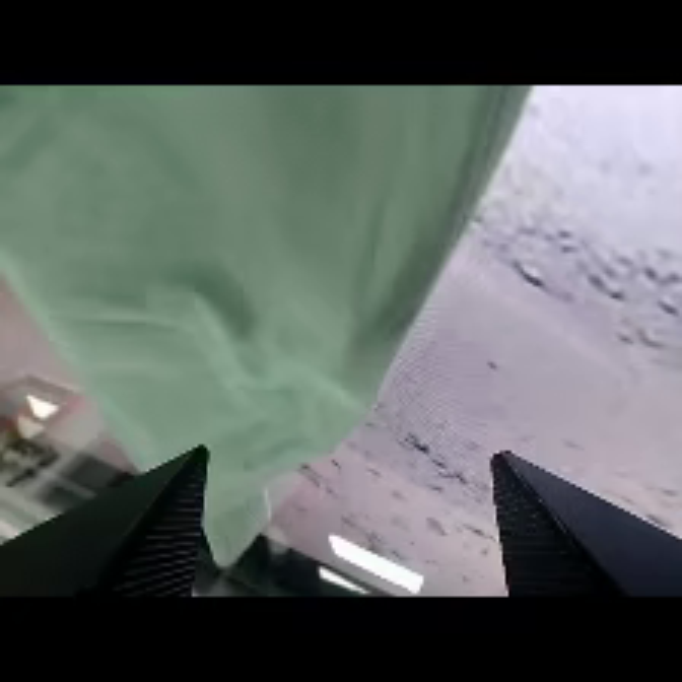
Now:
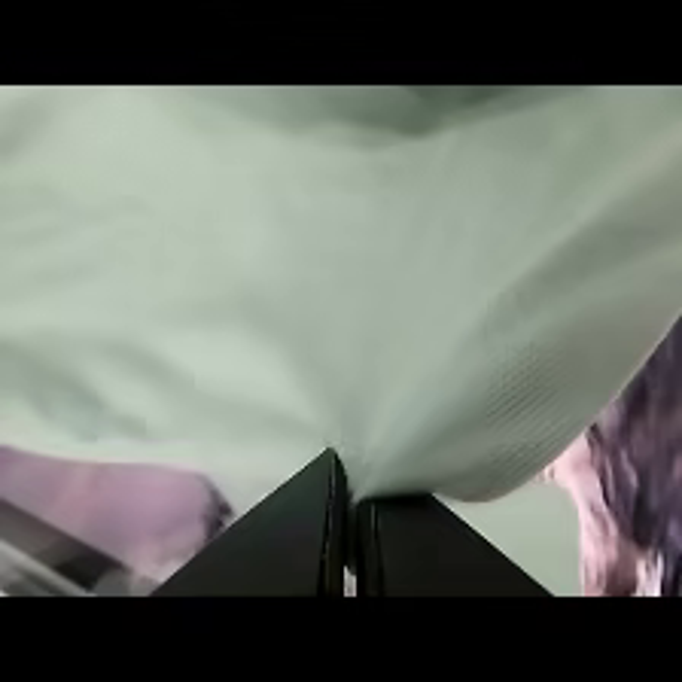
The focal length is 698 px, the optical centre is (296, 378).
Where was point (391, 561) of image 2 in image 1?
on the gripper
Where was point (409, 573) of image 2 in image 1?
on the gripper
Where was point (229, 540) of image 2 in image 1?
on the gripper
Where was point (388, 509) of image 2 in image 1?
on the gripper
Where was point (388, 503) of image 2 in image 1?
on the gripper
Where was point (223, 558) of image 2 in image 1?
on the gripper
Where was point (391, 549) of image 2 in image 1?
on the gripper
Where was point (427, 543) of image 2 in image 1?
on the gripper
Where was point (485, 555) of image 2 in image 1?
on the gripper
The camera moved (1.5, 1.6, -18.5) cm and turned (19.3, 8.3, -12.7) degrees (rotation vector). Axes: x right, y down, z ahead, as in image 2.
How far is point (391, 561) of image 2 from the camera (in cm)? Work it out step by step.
Same point in image 1: it moves with the camera, so can't triangulate
Estimated depth ≈ 11.6 cm
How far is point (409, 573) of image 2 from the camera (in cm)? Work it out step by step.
Same point in image 1: it moves with the camera, so can't triangulate
Estimated depth ≈ 11.2 cm
